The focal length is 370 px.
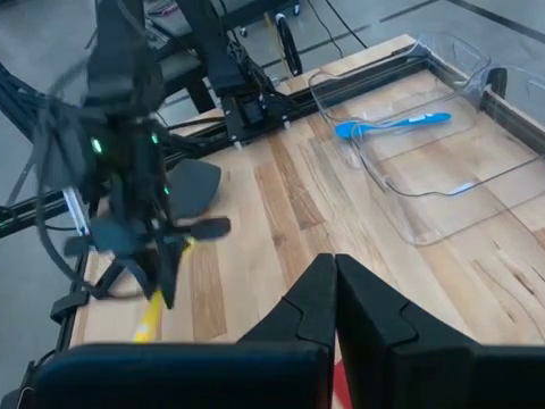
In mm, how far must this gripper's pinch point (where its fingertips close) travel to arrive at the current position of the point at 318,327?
48

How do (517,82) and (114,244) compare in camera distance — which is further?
(517,82)

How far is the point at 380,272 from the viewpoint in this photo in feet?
1.497

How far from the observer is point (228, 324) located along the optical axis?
478 mm

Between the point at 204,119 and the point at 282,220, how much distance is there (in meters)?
0.404

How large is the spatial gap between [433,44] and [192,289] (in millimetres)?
632

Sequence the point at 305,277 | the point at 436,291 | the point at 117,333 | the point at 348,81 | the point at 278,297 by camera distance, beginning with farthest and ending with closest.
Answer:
the point at 348,81 → the point at 117,333 → the point at 278,297 → the point at 436,291 → the point at 305,277

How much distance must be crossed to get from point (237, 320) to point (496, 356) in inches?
18.49

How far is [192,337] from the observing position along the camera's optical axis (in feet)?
1.581

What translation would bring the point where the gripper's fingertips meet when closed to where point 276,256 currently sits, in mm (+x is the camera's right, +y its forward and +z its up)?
(-12, 422, -55)

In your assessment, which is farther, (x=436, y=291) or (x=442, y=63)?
(x=442, y=63)

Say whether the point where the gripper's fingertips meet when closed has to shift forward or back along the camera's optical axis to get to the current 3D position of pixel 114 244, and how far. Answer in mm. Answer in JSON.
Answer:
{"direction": "forward", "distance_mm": 272}

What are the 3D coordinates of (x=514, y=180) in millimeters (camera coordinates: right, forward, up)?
(334, 481, 34)

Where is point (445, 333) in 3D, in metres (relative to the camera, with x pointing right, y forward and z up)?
(0.028, 0.058, -0.021)

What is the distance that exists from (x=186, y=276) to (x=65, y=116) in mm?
289

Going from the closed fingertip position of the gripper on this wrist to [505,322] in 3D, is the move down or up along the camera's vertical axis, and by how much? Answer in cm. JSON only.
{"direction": "down", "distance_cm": 10.5}

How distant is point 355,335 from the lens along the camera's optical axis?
7.4 cm

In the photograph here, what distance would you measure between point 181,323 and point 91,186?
9.05 inches

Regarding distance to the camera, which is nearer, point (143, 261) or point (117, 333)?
point (143, 261)

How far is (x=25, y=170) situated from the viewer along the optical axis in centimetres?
297.0

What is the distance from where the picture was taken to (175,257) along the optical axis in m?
0.435

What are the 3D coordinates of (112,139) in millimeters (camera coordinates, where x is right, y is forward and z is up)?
(-157, 377, 65)

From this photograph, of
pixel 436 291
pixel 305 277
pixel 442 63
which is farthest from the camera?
pixel 442 63

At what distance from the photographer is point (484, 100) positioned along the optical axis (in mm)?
588

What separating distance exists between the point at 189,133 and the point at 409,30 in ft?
8.593

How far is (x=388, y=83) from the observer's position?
0.745 meters

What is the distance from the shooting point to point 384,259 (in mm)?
466
